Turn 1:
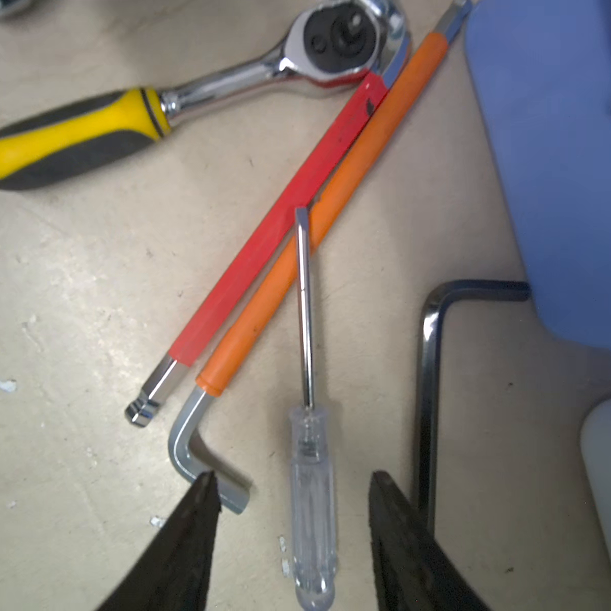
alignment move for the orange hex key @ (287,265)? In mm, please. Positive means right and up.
(-1, 40)
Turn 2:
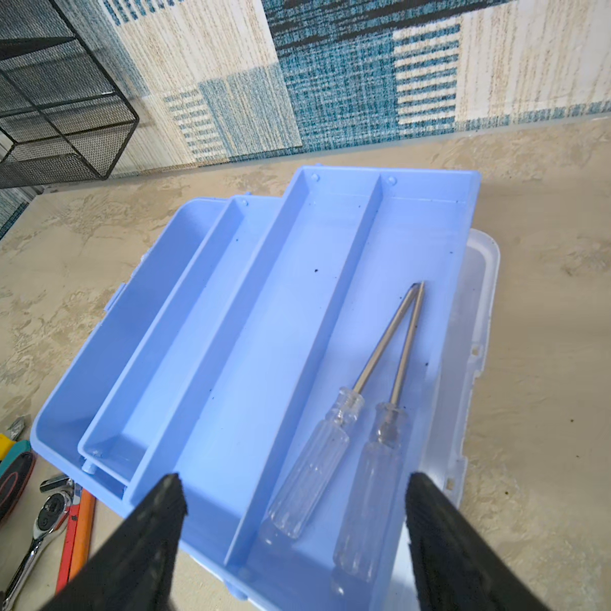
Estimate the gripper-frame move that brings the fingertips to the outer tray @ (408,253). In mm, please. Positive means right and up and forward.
(74, 15, 143)
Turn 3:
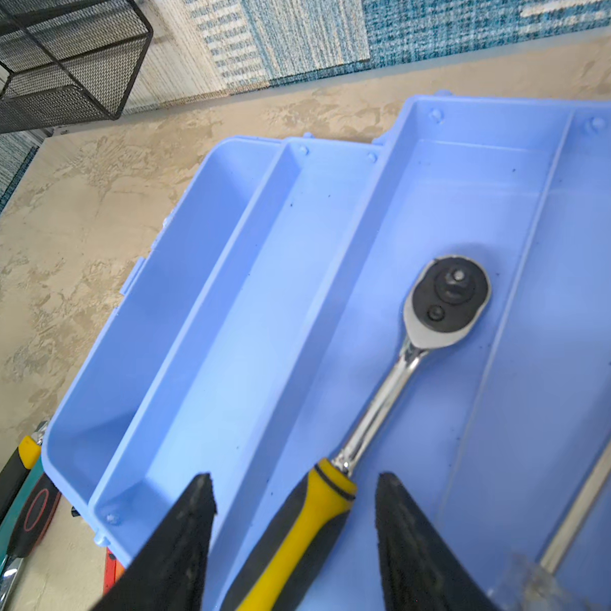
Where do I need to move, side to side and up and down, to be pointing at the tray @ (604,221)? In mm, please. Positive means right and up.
(114, 55)
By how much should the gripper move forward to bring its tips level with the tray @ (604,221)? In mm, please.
61
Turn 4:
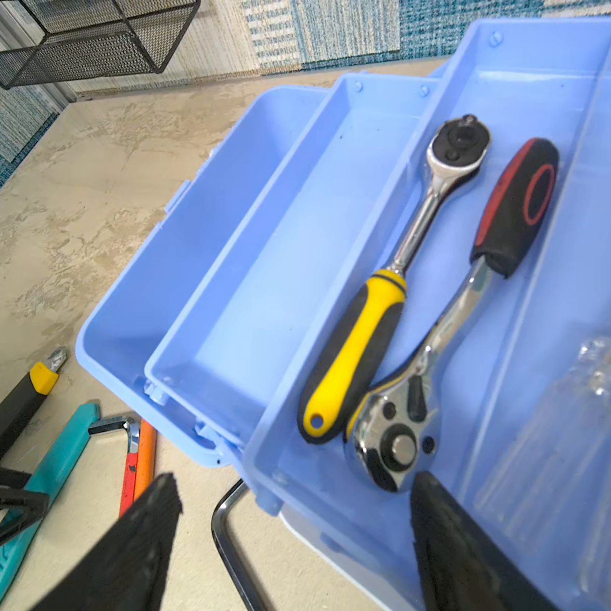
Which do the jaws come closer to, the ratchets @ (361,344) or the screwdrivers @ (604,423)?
ratchets
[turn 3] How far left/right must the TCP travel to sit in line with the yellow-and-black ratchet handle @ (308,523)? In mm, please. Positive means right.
5
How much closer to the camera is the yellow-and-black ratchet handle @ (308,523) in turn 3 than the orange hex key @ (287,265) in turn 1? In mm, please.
21
